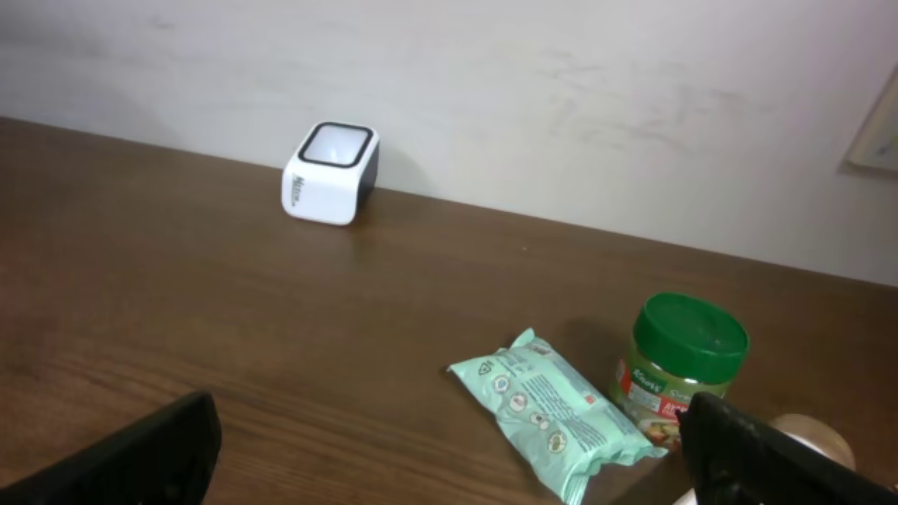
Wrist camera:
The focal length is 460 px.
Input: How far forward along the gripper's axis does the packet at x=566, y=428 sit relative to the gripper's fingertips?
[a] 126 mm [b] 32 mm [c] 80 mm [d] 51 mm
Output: a
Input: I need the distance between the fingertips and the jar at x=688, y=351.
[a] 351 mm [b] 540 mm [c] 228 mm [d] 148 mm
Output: c
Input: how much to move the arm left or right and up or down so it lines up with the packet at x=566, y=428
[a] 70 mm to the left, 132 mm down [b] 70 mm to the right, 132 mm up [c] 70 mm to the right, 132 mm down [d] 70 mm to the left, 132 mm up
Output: c
